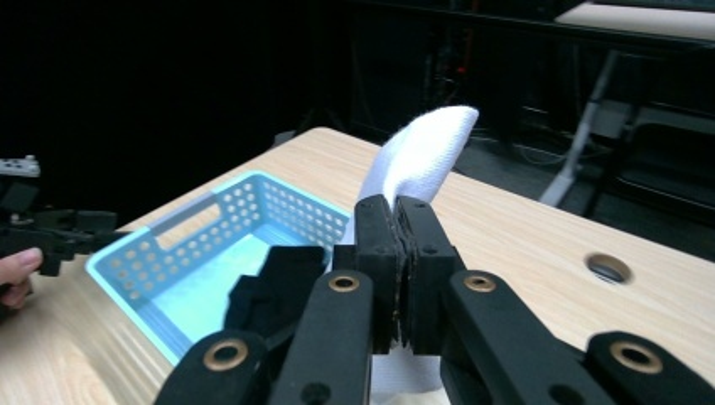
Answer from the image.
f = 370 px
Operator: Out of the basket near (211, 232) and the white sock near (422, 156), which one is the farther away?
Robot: The basket.
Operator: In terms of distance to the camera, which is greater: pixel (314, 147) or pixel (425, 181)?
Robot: Pixel (314, 147).
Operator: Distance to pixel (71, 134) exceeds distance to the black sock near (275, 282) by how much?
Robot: Around 26.4 inches.
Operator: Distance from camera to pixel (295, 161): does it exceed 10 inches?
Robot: Yes.
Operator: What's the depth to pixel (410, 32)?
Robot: Around 56.5 inches.
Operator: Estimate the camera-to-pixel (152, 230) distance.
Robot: Around 15.1 inches.
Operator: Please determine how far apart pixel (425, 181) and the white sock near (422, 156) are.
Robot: Around 0.4 inches.
